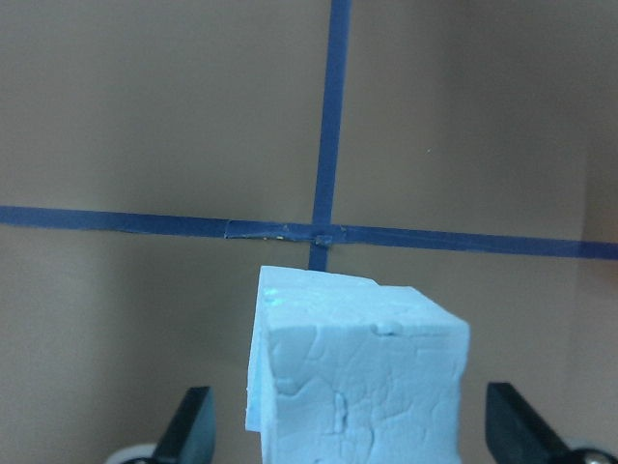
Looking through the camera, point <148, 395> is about 238 mm away.
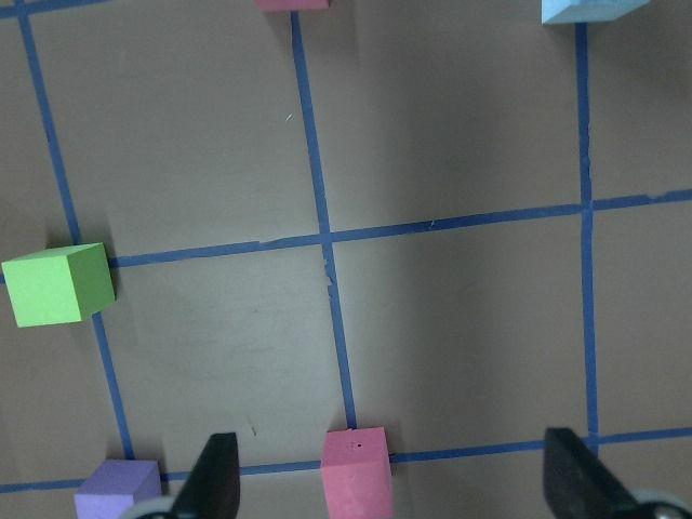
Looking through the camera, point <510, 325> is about 483 mm away.
